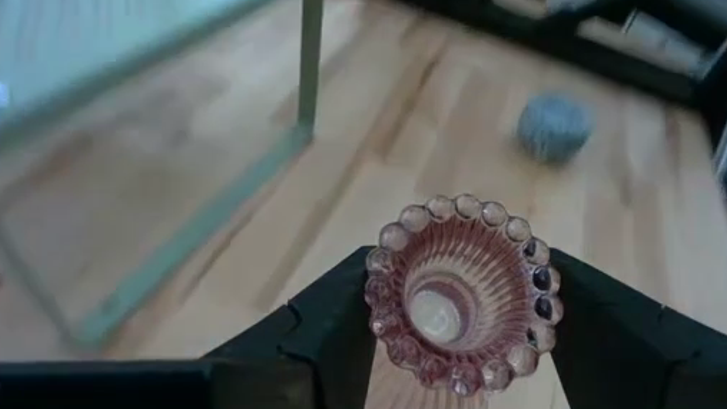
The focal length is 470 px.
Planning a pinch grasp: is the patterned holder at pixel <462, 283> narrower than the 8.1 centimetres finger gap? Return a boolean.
True
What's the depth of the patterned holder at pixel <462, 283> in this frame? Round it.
About 10 centimetres.
